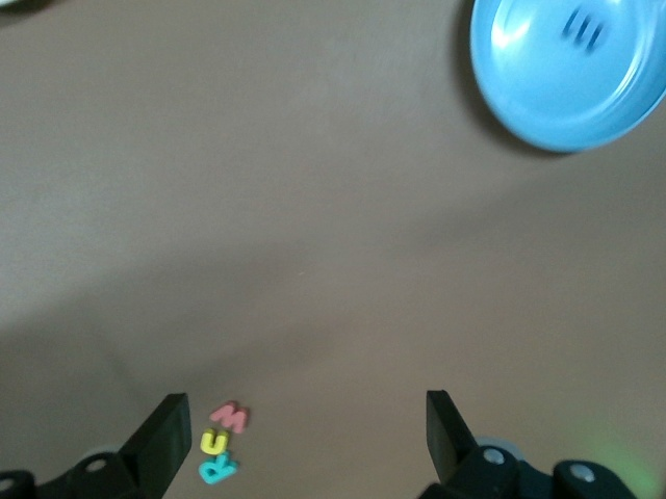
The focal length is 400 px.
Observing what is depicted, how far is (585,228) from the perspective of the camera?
1.322 feet

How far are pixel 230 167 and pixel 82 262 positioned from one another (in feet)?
0.544

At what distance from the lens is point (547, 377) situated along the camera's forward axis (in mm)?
437

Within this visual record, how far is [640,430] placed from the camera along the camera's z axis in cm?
46.2

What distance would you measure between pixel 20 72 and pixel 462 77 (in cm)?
38.2

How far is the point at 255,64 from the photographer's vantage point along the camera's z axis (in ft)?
1.147

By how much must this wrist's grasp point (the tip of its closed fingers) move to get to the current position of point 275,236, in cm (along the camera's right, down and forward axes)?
(-4.6, -7.4, 21.9)

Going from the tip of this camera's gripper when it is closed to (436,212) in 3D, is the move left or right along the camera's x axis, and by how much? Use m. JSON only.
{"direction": "right", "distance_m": 0.108}

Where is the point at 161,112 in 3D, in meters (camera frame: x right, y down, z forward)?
(-0.153, -0.122, 0.352)

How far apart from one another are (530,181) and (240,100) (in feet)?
0.926

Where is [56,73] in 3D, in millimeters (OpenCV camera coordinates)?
(-237, -152, 339)

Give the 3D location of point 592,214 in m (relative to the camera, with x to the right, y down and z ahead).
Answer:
(0.258, -0.037, 0.401)

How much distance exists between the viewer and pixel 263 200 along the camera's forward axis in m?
0.374

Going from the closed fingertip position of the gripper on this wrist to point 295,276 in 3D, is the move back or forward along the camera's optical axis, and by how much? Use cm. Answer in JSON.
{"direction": "forward", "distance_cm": 22.8}

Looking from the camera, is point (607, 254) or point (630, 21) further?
point (607, 254)

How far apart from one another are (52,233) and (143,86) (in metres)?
0.158

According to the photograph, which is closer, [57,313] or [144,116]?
[144,116]

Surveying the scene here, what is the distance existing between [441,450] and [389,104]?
0.308m

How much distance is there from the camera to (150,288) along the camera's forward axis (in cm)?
38.4

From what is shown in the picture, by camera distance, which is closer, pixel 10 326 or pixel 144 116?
pixel 144 116

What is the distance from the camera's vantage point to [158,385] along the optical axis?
0.406 metres

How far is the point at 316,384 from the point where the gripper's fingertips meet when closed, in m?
0.267

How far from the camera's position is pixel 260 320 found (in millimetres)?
399

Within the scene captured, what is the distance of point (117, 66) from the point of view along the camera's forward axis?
34.2 centimetres

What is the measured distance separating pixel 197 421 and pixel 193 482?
7.6 centimetres
